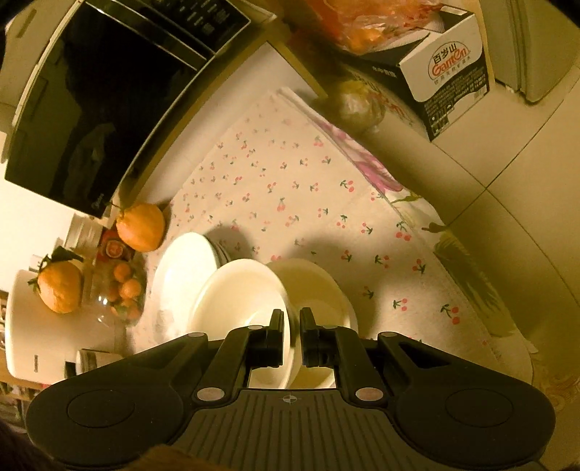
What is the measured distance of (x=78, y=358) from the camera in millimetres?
346

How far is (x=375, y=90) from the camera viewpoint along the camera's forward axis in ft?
1.696

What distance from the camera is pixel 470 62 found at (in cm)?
35.0

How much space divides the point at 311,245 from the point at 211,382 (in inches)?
7.96

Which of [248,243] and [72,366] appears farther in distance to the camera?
[72,366]

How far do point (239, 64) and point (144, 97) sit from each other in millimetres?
162

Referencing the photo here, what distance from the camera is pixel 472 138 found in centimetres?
44.7

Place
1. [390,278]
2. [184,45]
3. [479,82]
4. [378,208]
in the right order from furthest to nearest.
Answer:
[479,82]
[184,45]
[378,208]
[390,278]

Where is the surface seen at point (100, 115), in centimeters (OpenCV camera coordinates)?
(-27.3, -19.5, 28.1)

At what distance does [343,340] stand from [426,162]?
21.54 inches

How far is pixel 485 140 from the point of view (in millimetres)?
427

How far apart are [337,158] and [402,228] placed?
105 mm

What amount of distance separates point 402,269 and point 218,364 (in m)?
0.166

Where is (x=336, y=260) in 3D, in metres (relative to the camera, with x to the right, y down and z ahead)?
(0.039, 0.009, 0.235)

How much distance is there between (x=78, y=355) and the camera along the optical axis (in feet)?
1.152

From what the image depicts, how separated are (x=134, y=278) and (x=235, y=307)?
0.353 m

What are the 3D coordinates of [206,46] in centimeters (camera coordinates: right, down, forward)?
(-11.6, -28.3, 28.2)

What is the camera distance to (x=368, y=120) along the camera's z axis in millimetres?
576

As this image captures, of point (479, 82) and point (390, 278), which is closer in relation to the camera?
point (390, 278)

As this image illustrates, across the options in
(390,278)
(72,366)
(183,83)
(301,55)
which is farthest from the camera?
(301,55)

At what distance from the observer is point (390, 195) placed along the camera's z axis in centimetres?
22.1

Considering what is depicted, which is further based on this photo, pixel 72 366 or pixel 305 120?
pixel 72 366

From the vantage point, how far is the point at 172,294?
343 millimetres
